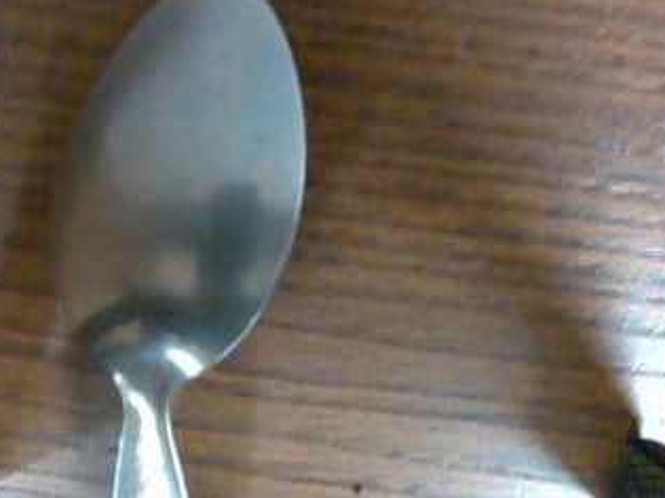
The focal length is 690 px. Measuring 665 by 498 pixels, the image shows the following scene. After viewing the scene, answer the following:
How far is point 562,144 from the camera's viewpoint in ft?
0.272

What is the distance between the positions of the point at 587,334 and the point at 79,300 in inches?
2.59

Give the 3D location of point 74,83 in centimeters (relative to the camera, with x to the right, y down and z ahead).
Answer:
(-3.1, -2.0, 8.0)

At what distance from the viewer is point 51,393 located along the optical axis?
3.69 inches

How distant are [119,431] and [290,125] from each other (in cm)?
5.1

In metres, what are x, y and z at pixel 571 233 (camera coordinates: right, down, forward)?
(0.029, -0.002, 0.087)

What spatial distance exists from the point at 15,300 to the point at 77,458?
0.025 m

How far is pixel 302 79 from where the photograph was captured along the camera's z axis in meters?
0.079

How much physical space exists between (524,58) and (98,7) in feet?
0.162

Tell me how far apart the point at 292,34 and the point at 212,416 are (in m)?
0.052

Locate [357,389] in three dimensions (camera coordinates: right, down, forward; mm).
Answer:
(3, 19, 94)

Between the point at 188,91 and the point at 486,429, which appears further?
the point at 486,429

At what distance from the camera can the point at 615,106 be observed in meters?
0.081

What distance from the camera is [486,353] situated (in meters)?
0.092

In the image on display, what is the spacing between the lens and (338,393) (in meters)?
0.094

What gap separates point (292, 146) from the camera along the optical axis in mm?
79

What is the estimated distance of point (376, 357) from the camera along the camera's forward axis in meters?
0.092

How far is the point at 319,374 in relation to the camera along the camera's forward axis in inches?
3.66
